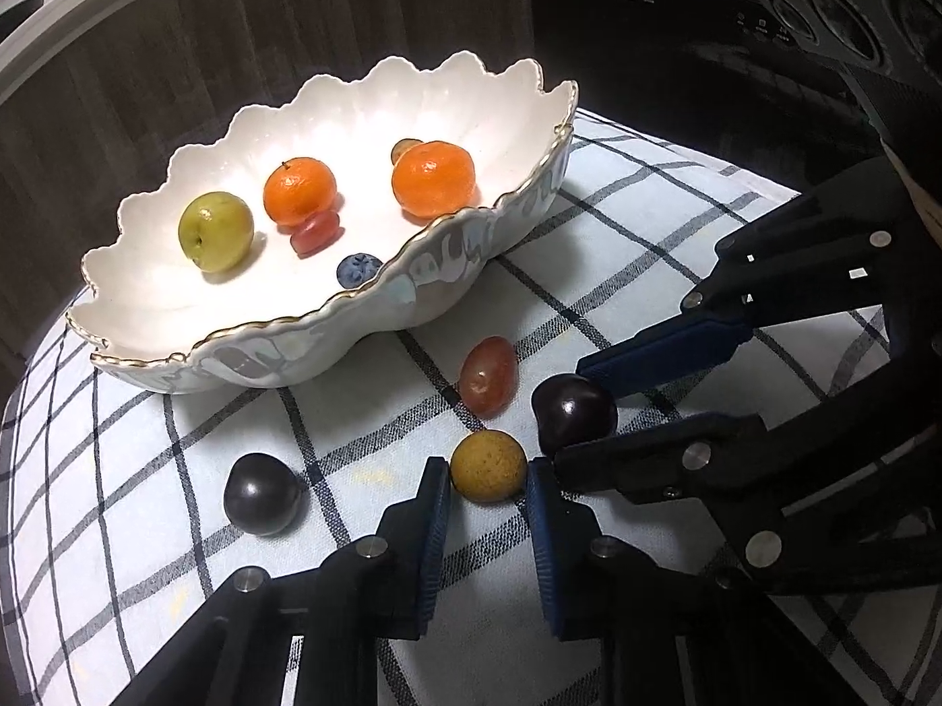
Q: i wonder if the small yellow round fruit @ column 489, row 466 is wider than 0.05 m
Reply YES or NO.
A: NO
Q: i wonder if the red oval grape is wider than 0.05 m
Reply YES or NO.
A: NO
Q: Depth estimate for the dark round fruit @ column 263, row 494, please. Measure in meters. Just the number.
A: 0.116
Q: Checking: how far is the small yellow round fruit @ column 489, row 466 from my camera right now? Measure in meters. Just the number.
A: 0.115
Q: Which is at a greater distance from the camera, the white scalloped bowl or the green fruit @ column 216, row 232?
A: green fruit
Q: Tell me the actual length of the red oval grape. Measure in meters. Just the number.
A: 0.030
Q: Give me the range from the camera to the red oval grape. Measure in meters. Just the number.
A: 0.141
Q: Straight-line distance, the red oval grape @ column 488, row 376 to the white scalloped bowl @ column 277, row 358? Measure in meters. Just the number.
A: 0.069
